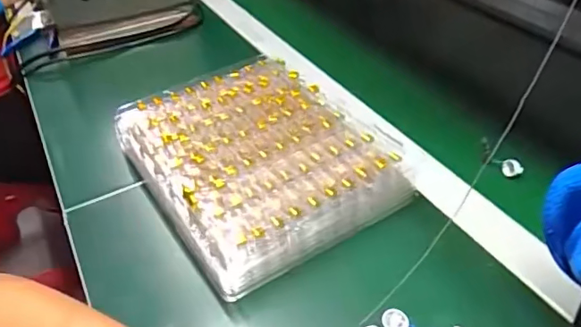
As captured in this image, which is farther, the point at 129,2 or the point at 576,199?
the point at 129,2

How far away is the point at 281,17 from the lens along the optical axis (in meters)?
1.14

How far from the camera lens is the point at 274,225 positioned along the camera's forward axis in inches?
16.54

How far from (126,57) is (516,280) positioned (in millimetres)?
687

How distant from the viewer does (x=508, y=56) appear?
731 millimetres

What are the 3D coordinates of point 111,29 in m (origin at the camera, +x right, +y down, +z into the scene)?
(-0.288, -0.216, 0.855)

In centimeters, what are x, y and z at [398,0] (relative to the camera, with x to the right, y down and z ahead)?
(23.9, -36.2, 118.2)

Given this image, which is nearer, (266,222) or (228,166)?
(266,222)

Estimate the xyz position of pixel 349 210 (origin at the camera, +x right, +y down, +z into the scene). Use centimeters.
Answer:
(4.9, 3.9, 43.7)

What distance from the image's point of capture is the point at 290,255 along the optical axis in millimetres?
421

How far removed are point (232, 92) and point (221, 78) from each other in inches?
1.28

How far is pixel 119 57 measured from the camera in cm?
86.8

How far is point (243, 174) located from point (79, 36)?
545 millimetres

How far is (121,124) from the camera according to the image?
553 millimetres

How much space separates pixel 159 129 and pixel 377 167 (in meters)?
0.23

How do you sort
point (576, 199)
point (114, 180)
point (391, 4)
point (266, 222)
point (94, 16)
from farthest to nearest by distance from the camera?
point (391, 4)
point (94, 16)
point (114, 180)
point (266, 222)
point (576, 199)

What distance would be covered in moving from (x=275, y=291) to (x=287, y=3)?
0.83 metres

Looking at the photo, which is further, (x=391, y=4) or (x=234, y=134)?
(x=391, y=4)

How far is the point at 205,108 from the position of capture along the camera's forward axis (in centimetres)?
55.8

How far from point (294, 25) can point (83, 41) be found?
1.501ft

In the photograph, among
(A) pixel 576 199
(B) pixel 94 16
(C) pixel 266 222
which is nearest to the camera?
(A) pixel 576 199

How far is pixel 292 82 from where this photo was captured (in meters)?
0.58

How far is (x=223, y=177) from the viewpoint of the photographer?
1.535ft
